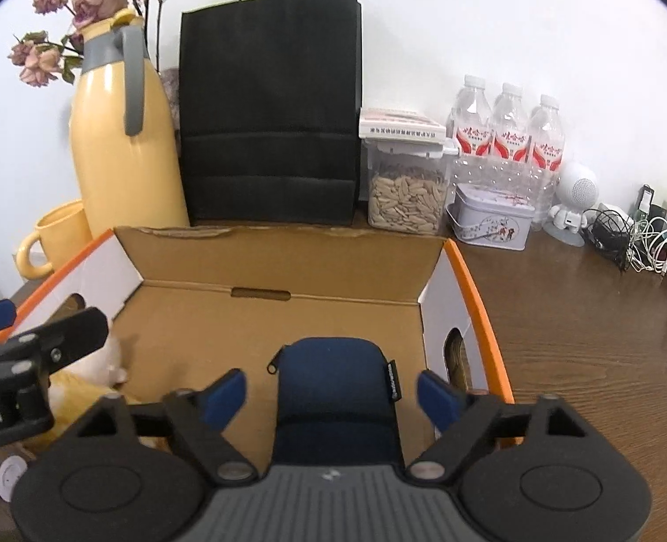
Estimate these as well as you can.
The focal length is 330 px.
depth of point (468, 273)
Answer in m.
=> It's about 0.209 m away.
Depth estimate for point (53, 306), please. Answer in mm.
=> Maybe 200 mm.
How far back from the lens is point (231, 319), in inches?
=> Close to 10.9 in.
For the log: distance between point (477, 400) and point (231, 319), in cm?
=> 23.2 cm or so.
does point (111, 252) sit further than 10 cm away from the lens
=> yes
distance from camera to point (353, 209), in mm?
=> Around 440 mm.
